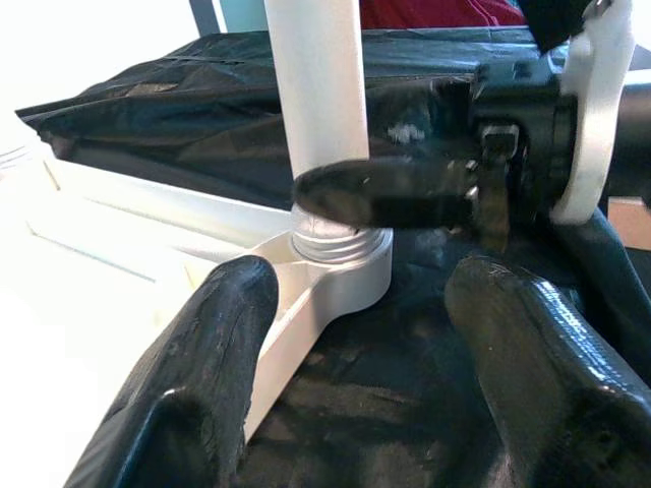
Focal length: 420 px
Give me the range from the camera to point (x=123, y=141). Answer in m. 0.394m.
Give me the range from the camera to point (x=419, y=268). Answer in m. 0.234m.
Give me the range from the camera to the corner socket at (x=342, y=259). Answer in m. 0.190m.
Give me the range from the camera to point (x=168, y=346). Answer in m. 0.065m.
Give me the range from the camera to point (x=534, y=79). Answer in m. 0.138m.
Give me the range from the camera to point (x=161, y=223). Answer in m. 0.272m.
